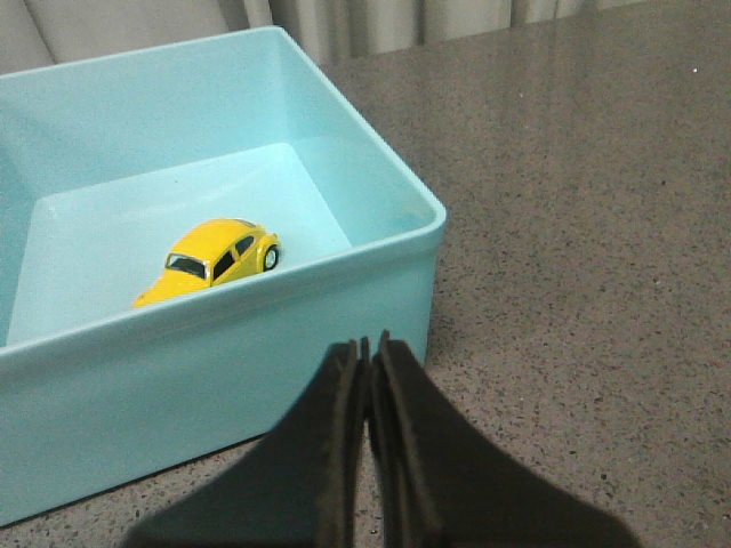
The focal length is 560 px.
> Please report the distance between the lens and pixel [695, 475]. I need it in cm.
Approximately 25.3 centimetres.
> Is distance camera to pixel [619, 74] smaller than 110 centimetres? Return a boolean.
True
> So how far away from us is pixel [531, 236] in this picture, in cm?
Approximately 40.4 centimetres.
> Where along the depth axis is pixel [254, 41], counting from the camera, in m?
Approximately 0.452 metres.
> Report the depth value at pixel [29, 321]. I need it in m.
Approximately 0.354 metres.
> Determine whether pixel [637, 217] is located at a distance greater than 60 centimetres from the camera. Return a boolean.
False
